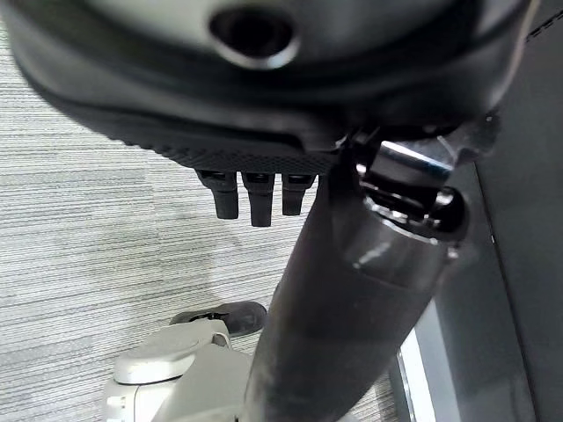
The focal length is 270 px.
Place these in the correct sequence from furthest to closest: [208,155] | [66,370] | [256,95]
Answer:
[66,370]
[208,155]
[256,95]

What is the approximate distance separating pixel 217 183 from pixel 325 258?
0.062 meters

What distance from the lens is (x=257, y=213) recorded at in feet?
0.650

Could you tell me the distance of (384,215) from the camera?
0.071m

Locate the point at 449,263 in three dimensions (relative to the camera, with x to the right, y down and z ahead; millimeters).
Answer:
(40, 11, 68)

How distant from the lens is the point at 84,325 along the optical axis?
0.531m

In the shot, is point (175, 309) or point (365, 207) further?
point (175, 309)

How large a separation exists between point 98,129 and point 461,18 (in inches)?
3.19

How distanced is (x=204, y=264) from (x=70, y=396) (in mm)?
349

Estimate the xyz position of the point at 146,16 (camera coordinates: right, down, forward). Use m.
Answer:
(-0.026, -0.035, 0.046)

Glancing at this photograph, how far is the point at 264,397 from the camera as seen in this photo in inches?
4.22

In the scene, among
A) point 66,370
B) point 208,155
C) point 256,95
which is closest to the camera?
point 256,95

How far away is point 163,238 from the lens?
1.938 ft

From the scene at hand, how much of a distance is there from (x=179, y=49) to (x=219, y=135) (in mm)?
21

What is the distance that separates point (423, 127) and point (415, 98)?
0.038 ft

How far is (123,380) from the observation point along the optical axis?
22.5 centimetres

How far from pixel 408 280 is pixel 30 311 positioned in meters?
0.715

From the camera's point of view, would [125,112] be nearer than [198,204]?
Yes

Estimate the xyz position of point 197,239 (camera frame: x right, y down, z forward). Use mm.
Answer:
(-223, 43, 610)

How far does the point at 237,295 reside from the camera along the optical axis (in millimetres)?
618

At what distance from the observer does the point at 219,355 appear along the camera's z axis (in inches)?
9.21

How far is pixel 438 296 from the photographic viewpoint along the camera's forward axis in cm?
59.7
